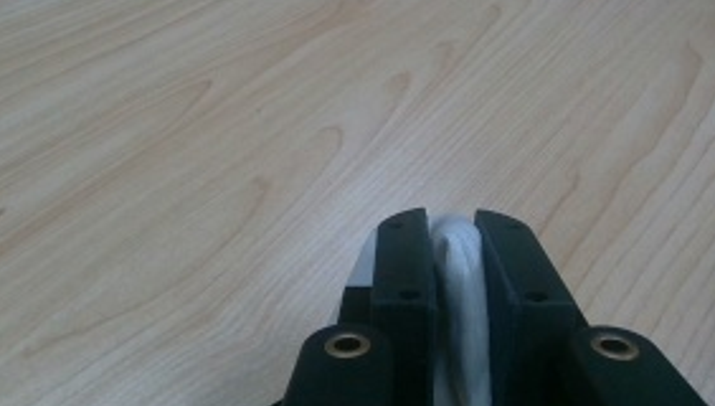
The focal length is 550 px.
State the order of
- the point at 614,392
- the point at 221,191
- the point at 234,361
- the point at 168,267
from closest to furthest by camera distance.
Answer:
1. the point at 614,392
2. the point at 234,361
3. the point at 168,267
4. the point at 221,191

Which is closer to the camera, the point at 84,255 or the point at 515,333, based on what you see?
the point at 515,333

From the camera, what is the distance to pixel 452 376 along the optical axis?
0.291 ft

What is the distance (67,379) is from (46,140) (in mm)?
107

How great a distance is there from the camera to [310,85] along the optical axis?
259 millimetres

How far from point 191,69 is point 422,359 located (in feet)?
0.73

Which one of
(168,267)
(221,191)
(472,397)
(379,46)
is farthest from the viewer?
(379,46)

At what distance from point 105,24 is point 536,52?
218mm

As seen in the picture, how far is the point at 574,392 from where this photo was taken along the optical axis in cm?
6.4

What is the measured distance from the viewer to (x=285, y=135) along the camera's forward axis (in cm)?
23.8

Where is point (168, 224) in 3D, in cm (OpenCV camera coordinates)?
(-6.9, 0.8, 20.8)

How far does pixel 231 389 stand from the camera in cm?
16.9

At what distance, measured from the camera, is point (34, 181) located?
0.719 feet

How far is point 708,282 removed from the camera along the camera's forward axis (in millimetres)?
196

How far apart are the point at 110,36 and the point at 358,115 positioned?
0.13 m

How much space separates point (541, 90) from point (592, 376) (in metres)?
0.22

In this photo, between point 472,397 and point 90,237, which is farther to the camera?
point 90,237

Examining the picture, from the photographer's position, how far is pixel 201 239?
0.670 feet

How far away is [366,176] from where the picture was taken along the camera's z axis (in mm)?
225

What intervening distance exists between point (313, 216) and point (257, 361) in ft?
0.20

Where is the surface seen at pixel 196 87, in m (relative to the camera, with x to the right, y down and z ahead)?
(-0.072, -0.052, 0.256)

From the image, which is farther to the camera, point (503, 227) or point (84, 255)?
point (84, 255)

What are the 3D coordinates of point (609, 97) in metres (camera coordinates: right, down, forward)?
(0.123, -0.051, 0.261)
